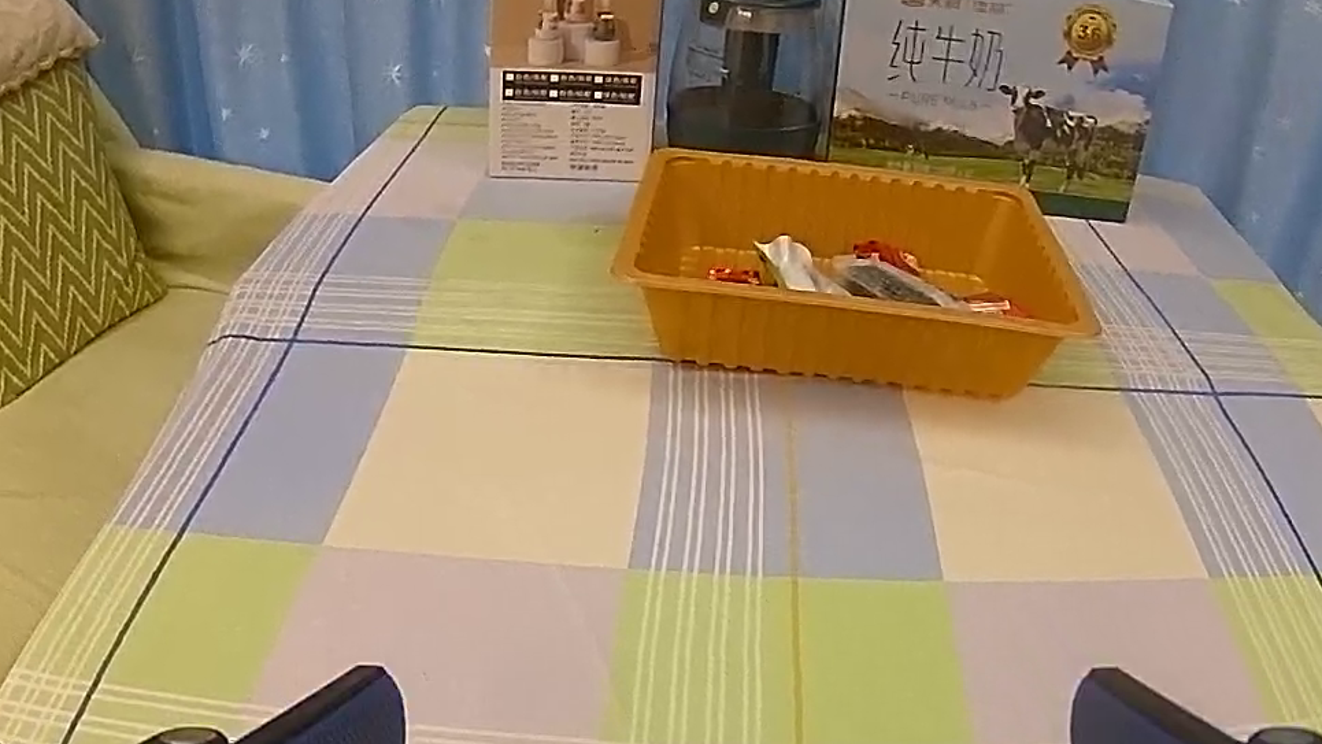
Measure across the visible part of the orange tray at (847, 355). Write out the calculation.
True size ≈ 27.0 cm
Edges: (618, 246), (1086, 302)
Apparent size = √((1086 - 618)² + (302 - 246)²) = 471 px
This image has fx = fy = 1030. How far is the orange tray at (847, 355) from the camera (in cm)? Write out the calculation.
Distance from the camera = focal length × true size / apparent size = 1030 × 27.0 / 471 = 59.0 cm
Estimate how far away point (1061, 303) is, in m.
0.581
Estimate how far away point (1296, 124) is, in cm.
91.4
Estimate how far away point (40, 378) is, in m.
1.049
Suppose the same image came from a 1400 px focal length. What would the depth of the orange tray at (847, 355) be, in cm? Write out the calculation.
Distance from the camera = focal length × true size / apparent size = 1400 × 27.0 / 471 = 80.3 cm
